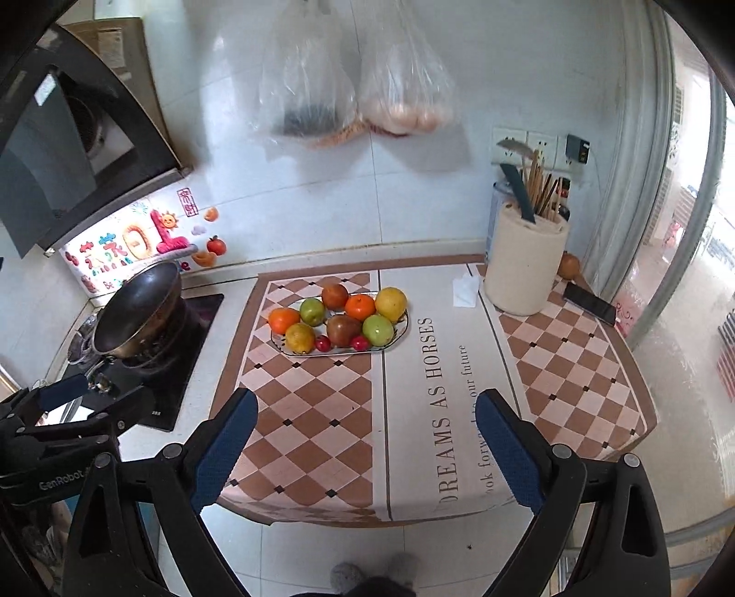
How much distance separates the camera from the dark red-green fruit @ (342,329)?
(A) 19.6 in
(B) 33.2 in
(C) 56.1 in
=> (A)
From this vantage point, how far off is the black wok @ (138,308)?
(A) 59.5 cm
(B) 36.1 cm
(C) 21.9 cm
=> (A)
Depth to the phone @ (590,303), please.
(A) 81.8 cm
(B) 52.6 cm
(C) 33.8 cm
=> (B)
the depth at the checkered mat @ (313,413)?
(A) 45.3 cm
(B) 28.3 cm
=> (A)
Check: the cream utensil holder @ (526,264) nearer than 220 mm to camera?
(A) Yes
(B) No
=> (B)
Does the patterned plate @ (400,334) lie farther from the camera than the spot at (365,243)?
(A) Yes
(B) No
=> (B)
